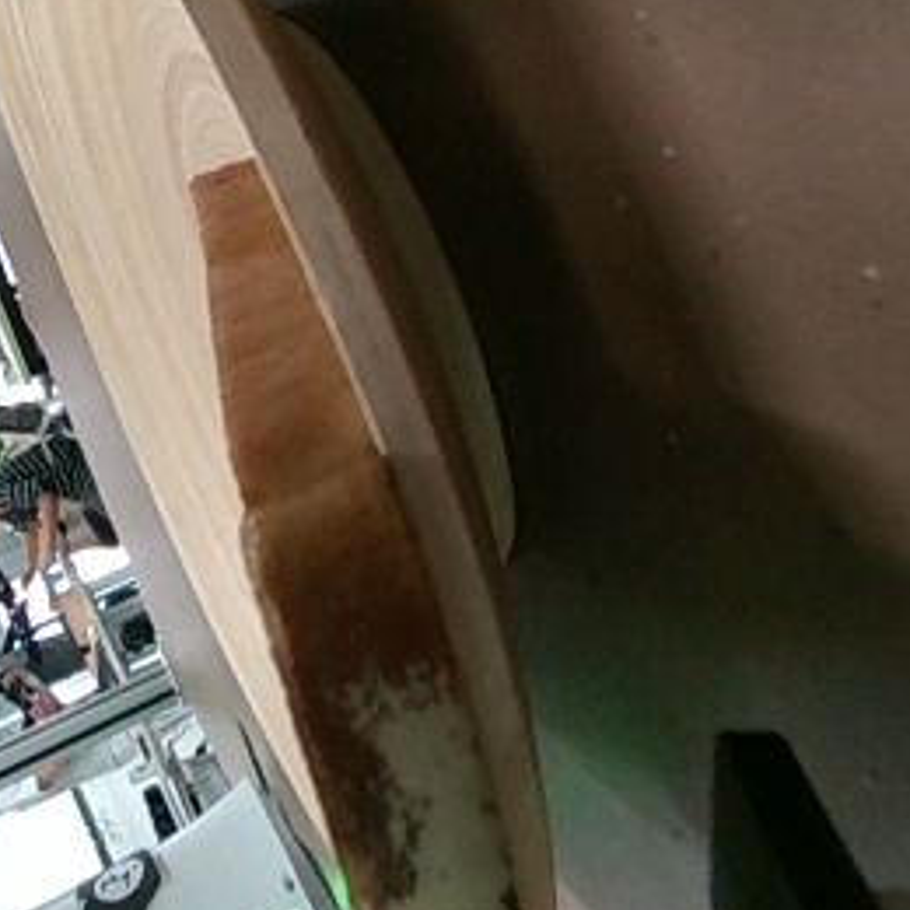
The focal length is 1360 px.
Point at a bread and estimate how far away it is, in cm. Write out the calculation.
Location: (358, 750)
Opposite edges: (278, 660), (438, 612)
Apparent size = √((438 - 278)² + (660 - 612)²) = 167 px
Physical size ≈ 1.8 cm
Distance from the camera = focal length · physical size / apparent size = 1360 · 1.8 / 167 = 14.7 cm
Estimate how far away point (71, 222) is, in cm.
41.7
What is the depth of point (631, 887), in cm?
28.1
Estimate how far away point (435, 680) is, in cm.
14.8
